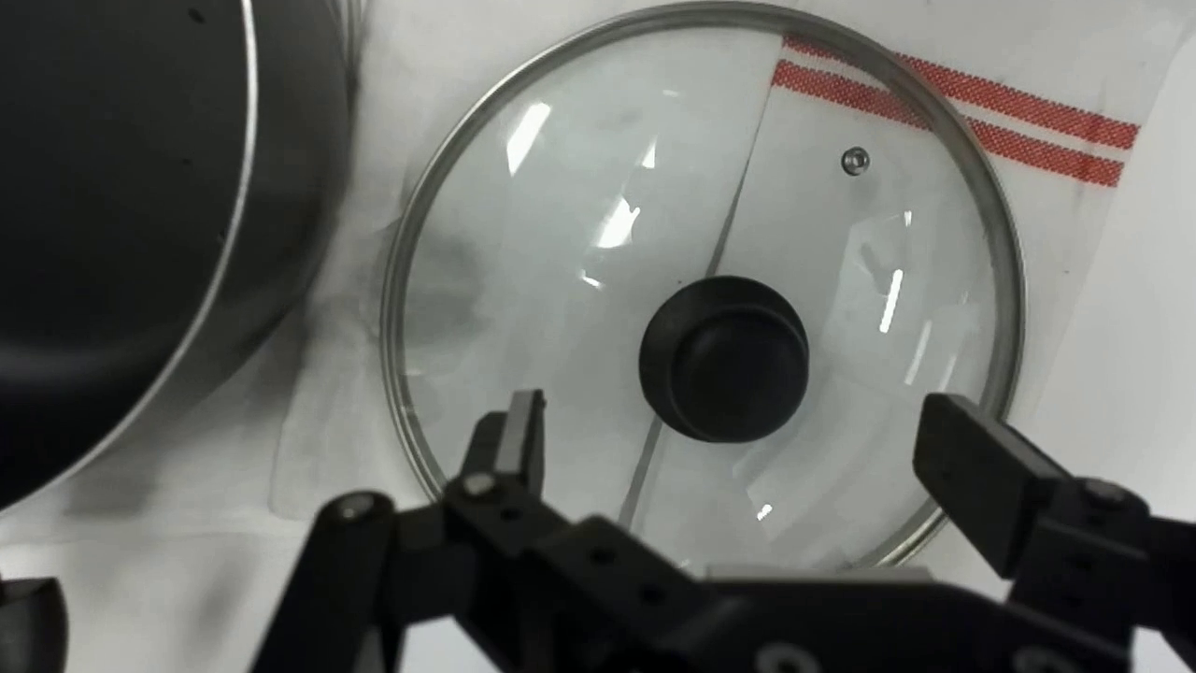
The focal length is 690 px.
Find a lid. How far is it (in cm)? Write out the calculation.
Position in the image: (704, 250)
Edges: (412, 195), (1015, 365)
Span in the image = sqrt((1015 - 412)**2 + (365 - 195)**2) = 627 px
Real span ~ 25.0 cm
Depth = focal length * real span / span in the image = 690 * 25.0 / 627 = 27.5 cm
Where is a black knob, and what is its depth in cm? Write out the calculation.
Position in the image: (724, 349)
Edges: (639, 359), (808, 359)
Span in the image = 808 - 639 = 169 px
Real span ~ 6.0 cm
Depth = focal length * real span / span in the image = 690 * 6.0 / 169 = 24.5 cm
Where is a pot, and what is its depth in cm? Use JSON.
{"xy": [176, 113], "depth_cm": 25.6}
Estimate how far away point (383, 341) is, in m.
0.273
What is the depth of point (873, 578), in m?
0.100
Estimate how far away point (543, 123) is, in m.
0.262
